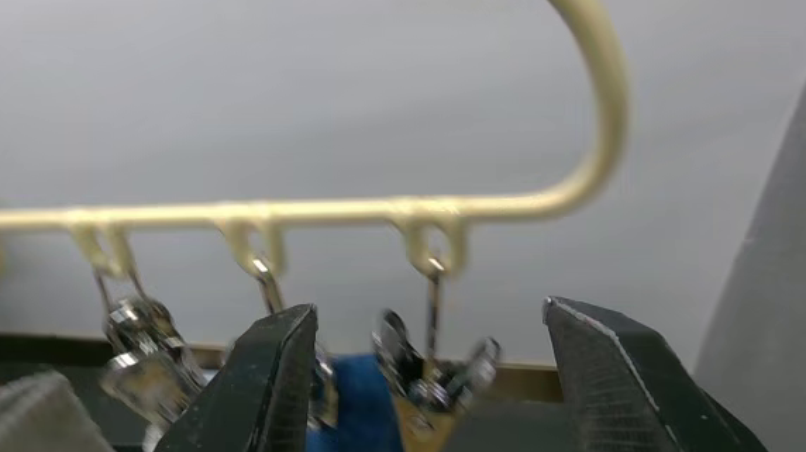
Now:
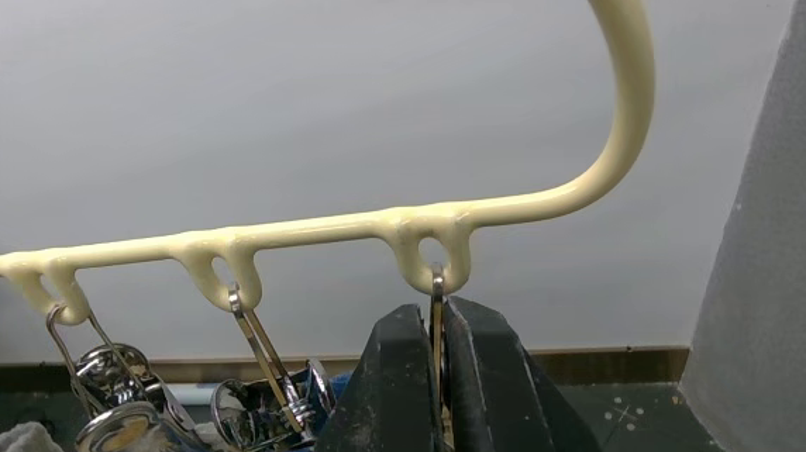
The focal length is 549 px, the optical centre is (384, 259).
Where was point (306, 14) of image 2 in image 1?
[342, 17]
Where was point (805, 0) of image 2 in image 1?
out of view
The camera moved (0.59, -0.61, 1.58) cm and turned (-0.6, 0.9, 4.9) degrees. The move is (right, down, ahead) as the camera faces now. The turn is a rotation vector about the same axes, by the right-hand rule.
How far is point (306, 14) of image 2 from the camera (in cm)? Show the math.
In image 1: (342, 17)
Lens distortion: small
Corrected for the turn = (342, 17) rotated by (0.6, -0.9, -4.9) degrees = (312, 15)
Shift in x = 312 - 306 = 6 px, too small to triangulate
Depth: about 70.8 cm
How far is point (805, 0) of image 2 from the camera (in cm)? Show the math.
In image 1: out of view, so can't triangulate
Depth: about 62.9 cm
